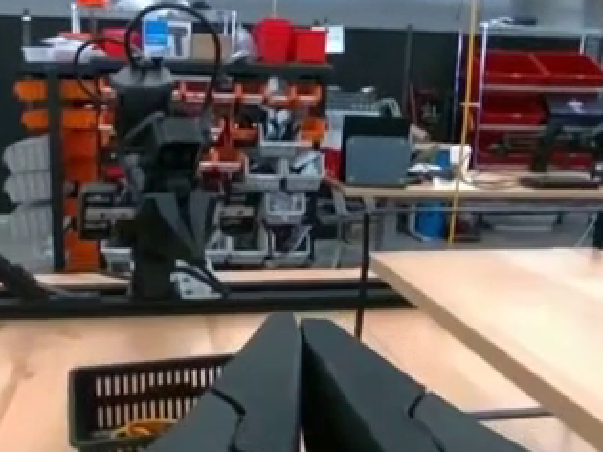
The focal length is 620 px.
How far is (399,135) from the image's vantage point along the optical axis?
231.1cm

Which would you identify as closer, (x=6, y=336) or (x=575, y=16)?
(x=6, y=336)

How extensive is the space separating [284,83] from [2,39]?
212.2cm

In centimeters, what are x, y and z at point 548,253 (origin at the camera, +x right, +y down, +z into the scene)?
(18.7, 2.1, 49.7)

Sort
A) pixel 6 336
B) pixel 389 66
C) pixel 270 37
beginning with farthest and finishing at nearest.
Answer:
pixel 389 66
pixel 270 37
pixel 6 336

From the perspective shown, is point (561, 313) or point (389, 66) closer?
point (561, 313)

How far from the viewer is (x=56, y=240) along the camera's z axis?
249.8cm

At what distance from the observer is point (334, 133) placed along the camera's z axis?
2425mm

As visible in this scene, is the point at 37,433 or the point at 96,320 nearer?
the point at 37,433

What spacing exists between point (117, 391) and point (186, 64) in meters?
1.880

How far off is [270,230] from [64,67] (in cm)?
100.4

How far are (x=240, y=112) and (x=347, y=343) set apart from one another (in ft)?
7.262

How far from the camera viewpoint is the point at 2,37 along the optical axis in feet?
11.250

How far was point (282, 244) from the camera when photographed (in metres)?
2.388

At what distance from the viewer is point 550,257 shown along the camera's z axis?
491 mm

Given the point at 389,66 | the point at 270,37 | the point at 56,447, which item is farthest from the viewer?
the point at 389,66

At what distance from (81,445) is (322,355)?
1.076 feet

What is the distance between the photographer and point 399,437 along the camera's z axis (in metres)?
0.065

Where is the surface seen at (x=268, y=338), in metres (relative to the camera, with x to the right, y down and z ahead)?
(-0.005, 0.017, 0.093)

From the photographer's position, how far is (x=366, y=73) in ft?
14.319

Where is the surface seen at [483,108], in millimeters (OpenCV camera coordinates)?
(1062, -699, 3812)

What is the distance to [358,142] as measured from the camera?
7.524 feet

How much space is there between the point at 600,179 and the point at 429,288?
8.285 ft
